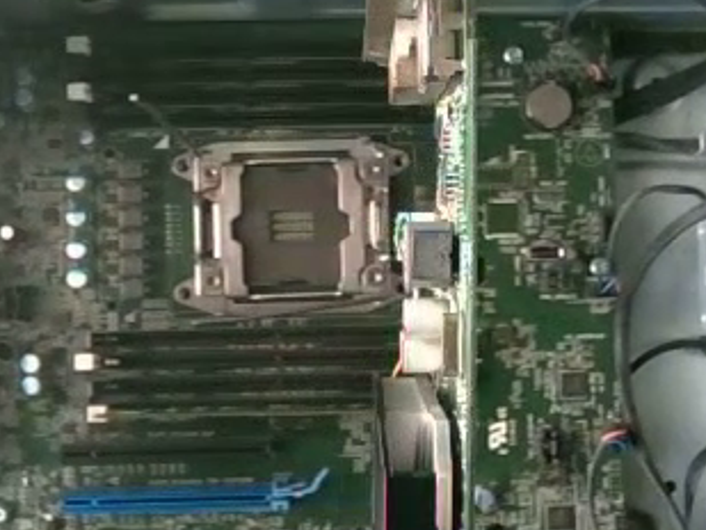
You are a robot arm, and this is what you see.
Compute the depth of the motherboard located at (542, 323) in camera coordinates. 39.3 cm
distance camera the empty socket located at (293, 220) 39.3 cm
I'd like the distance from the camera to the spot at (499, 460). 38.9 cm
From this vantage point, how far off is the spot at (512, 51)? 39.7 cm
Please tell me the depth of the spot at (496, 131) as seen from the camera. 39.8 cm
